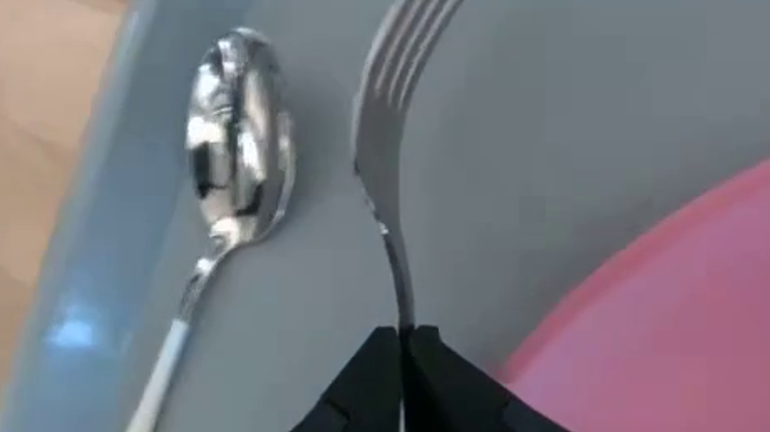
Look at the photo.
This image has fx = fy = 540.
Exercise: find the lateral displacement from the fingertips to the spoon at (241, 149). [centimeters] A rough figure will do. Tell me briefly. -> Should be 4 cm left.
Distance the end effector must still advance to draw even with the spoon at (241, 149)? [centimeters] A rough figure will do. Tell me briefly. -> Approximately 4 cm.
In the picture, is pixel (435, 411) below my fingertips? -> Yes.
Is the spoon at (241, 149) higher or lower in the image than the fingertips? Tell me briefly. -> In the image, the spoon at (241, 149) appears higher than the fingertips.
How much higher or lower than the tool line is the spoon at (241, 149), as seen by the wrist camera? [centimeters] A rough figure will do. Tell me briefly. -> Approximately 3 cm up.
